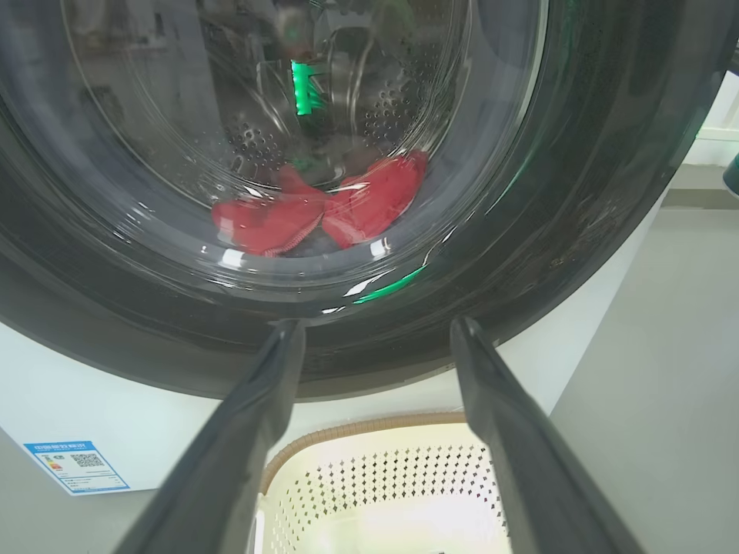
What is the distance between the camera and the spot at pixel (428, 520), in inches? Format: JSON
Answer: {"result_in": 17.3}
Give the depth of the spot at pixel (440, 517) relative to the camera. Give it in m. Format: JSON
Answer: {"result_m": 0.440}
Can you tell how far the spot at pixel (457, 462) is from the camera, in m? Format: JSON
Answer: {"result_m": 0.385}
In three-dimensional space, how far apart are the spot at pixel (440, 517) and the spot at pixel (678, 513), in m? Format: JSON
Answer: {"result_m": 0.339}
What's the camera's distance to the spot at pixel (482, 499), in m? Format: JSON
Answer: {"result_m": 0.418}
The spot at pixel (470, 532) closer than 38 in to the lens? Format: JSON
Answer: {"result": true}
